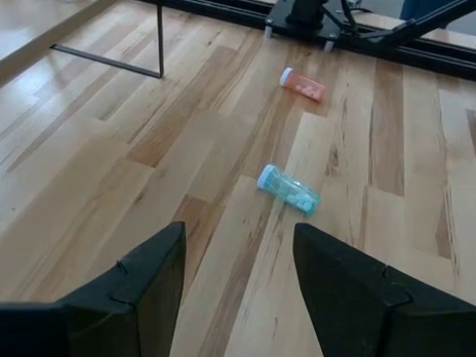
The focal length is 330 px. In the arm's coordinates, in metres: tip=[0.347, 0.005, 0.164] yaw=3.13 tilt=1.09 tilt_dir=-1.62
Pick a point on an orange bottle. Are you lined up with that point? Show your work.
Orange bottle: pixel (293, 81)
Going straight down, the gripper lands: below the picture
Offset right in the picture ≈ 0.111 m
Offset up in the picture ≈ 0.362 m
Picture right, in the arm's axes = (cos(yaw), sin(yaw)) = (cos(3.13), sin(3.13)) = (-1.000, 0.012)
Picture up, in the arm's axes = (-sin(yaw), cos(yaw)) = (-0.012, -1.000)
Move = offset right · picture right + offset up · picture up = 0.111 · (-1.000, 0.012) + 0.362 · (-0.012, -1.000) = (-0.115, -0.361) m
New position = tip + move = (0.347, 0.005) + (-0.115, -0.361) = (0.232, -0.356) m
Length of the move = √((-0.115)² + (-0.361)²) = 0.379 m
Lined up (within 0.02 m)? 0.379 ≥ 0.02, so no
